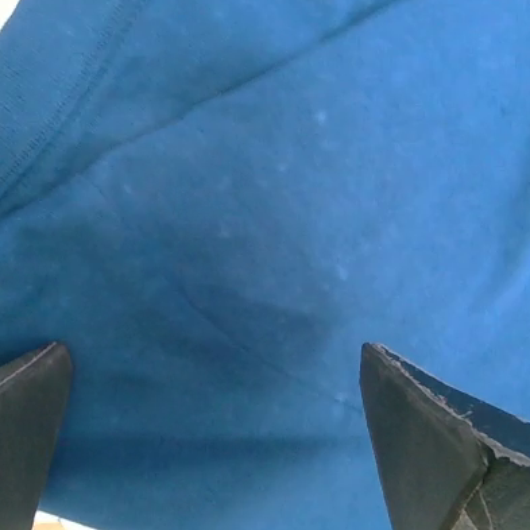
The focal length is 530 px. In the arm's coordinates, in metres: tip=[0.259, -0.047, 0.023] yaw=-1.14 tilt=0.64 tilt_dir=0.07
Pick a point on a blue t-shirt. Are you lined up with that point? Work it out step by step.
Blue t-shirt: at (313, 182)
Where the gripper would land if it went straight down: (203, 339)
Error right in the image ≈ 0.033 m
Error up in the image ≈ 0.046 m
Image right, in the arm's axes = (cos(yaw), sin(yaw)) = (cos(-1.14), sin(-1.14)) = (0.418, -0.909)
Image up, in the arm's axes = (-sin(yaw), cos(yaw)) = (0.909, 0.418)
Move = error right × image right + error up × image up = 0.033 × (0.418, -0.909) + 0.046 × (0.909, 0.418) = (0.056, -0.011) m
Target = tip + move = (0.259, -0.047) + (0.056, -0.011) = (0.315, -0.058) m
Length of the move = √(0.056² + (-0.011)²) = 0.057 m
Lined up (within 0.02 m)? 0.057 ≥ 0.02, so no
